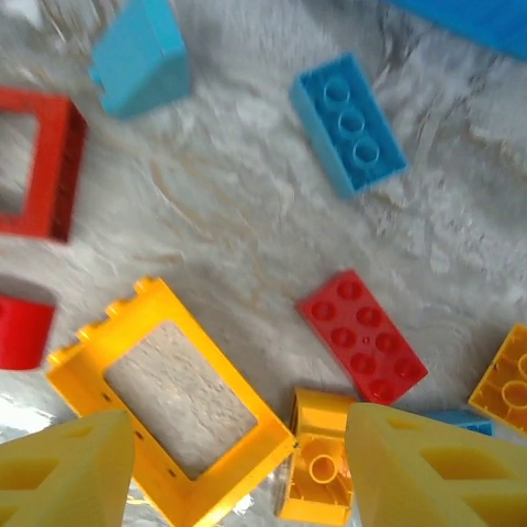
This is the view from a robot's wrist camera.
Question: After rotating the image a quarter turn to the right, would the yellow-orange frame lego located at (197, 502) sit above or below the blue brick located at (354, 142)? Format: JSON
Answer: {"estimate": "above"}

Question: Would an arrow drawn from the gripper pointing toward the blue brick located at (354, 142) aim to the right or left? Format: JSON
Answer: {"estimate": "right"}

